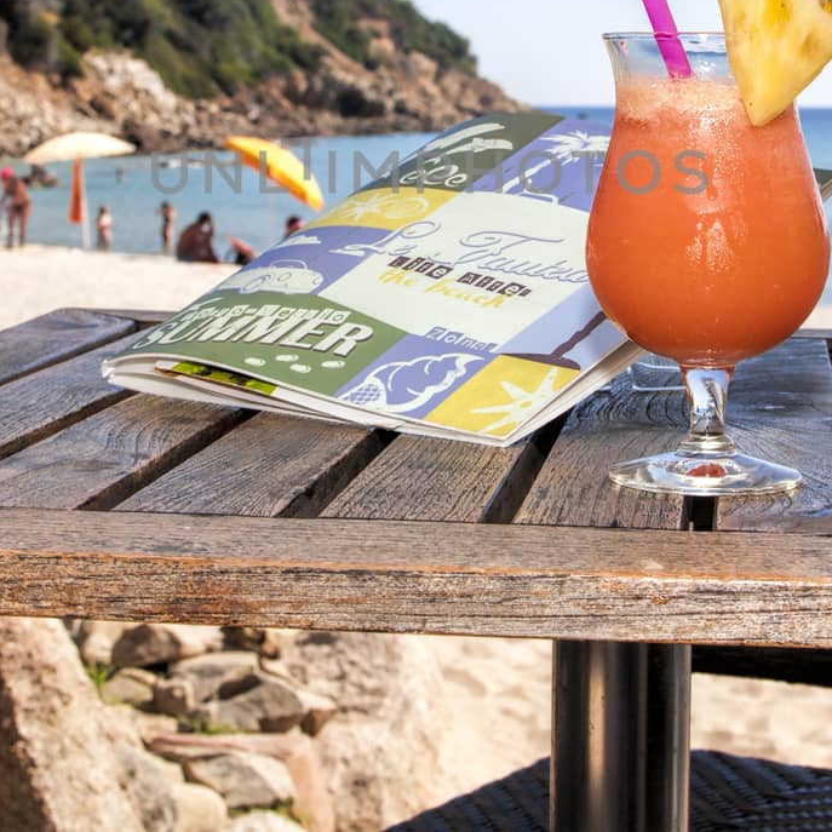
Depth of the pineapple wedge garnish at (780, 33) from the viewer? Answer: Approx. 0.749 meters
Along its longest axis, how long is the open magazine at (414, 294)? Answer: Approx. 0.311 meters
How far are the pineapple wedge garnish at (780, 33) and the open magazine at (414, 294) from each other? Answer: Approx. 0.244 meters
